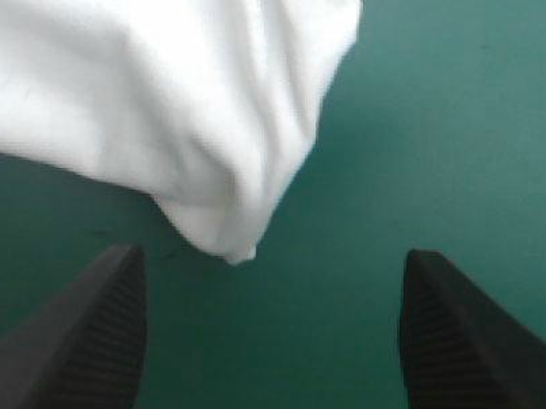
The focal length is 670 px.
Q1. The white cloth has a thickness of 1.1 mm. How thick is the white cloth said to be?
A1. 1.1 mm.

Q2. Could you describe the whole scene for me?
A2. A piece of crumpled white fabric comes in from the upper left, with one corner pointing down toward the middle of the view. It is over a plain dark teal-green surface. Two dark, blurry gripper fingers are visible at the lower left and lower right.

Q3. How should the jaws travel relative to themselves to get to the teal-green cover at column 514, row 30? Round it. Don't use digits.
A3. Right: six centimetres, up: three centimetres and forward: seven centimetres.

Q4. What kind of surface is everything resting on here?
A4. A smooth, dark teal-green surface.

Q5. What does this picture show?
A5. It shows a soft-looking white cloth over a dark green surface, with two dark gripper fingers near the bottom edge.

